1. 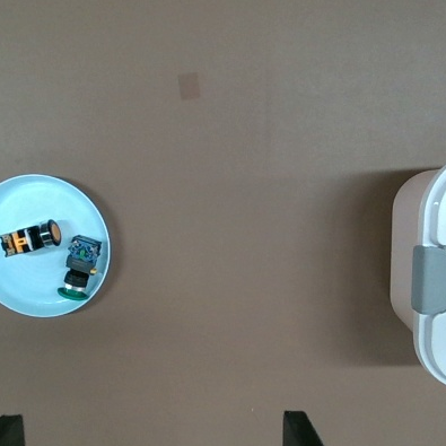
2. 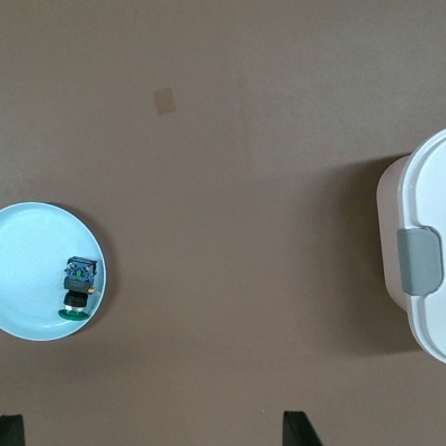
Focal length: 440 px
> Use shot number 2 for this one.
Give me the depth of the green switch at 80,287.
55.8 centimeters.
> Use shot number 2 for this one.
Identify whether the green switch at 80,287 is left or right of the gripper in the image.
Left.
